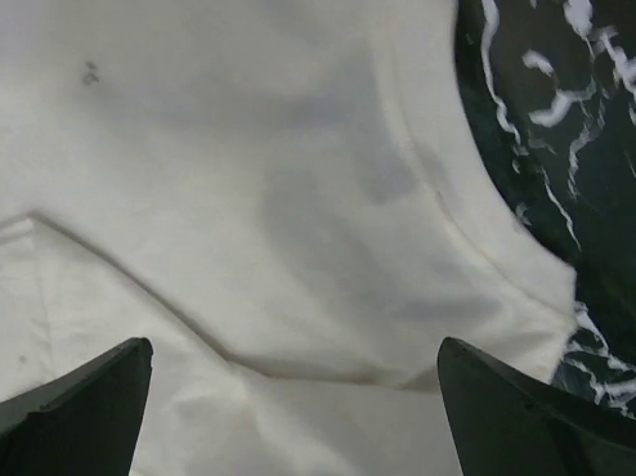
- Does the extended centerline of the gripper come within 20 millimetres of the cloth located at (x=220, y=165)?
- no
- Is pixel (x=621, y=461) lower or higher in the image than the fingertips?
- lower
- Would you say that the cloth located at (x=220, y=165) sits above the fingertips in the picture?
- yes
